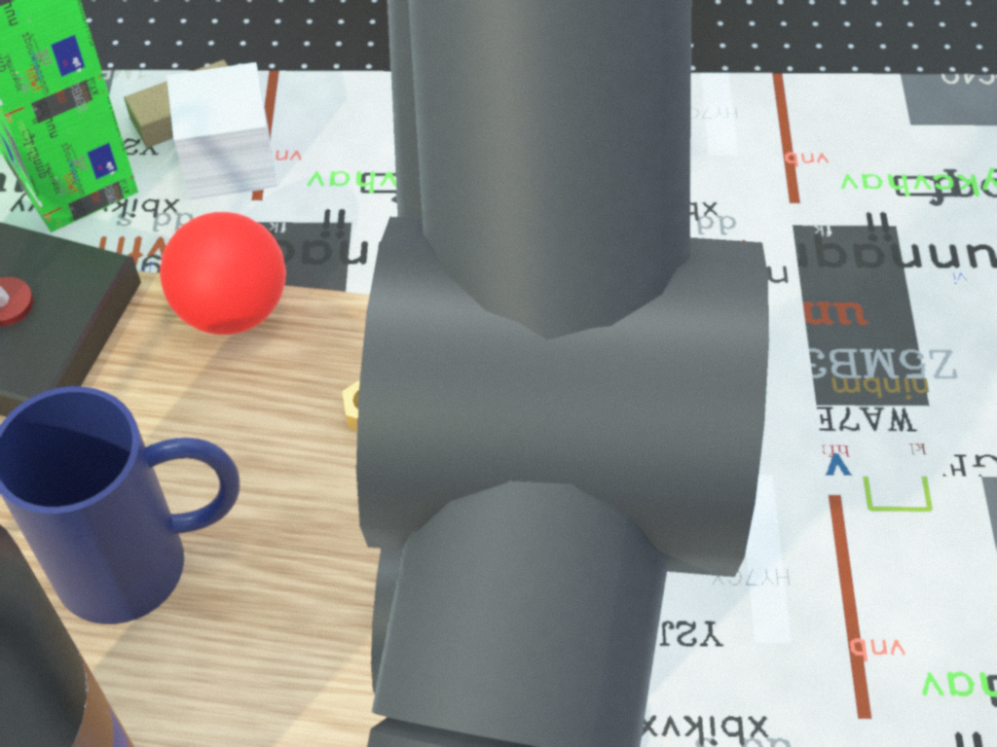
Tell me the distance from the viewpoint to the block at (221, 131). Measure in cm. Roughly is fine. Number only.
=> 83
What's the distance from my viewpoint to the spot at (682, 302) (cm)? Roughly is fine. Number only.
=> 28
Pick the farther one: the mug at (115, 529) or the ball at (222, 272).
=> ball
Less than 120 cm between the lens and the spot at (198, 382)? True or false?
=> True.
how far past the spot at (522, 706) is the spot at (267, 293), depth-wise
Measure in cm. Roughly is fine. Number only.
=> 52
